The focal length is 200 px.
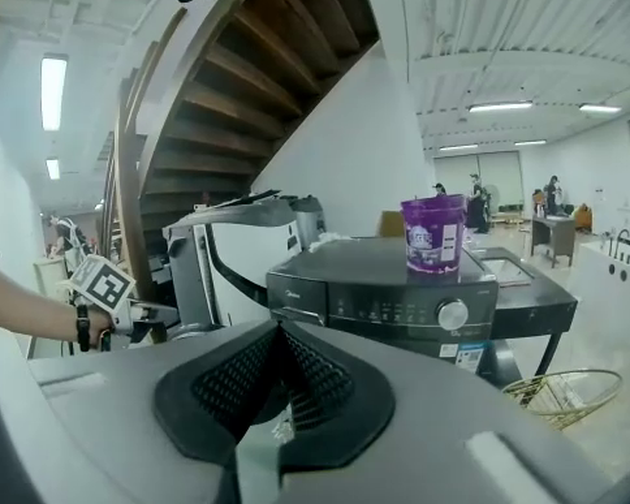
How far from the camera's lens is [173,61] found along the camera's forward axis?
0.781 m

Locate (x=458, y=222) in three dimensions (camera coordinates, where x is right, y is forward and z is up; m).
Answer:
(0.332, 0.410, 0.059)

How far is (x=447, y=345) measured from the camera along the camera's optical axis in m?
0.399

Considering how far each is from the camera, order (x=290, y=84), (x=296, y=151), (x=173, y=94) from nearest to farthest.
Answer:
1. (x=173, y=94)
2. (x=290, y=84)
3. (x=296, y=151)

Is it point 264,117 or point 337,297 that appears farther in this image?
point 264,117

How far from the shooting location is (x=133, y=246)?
1113 millimetres

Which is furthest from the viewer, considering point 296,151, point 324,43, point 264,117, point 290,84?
point 296,151

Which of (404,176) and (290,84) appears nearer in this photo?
(290,84)

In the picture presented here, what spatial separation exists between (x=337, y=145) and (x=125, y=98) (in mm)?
1916

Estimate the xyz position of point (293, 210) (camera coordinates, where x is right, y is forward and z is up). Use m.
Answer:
(-0.157, 1.441, 0.311)

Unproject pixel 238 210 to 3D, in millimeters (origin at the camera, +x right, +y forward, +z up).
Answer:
(-329, 795, 178)

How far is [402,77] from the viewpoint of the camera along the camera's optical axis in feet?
5.263

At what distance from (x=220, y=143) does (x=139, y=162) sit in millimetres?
653

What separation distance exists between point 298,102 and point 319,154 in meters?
0.544

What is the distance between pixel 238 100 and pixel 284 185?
0.957m

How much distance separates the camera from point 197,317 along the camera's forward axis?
89.7cm

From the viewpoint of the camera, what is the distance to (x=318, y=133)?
1.678 meters

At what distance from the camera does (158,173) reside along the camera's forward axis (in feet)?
3.893

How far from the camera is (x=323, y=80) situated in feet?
4.738

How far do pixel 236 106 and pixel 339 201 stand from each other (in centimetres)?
120.5

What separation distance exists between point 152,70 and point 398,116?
1960 mm

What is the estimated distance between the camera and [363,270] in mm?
527

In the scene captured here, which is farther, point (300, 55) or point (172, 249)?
point (300, 55)
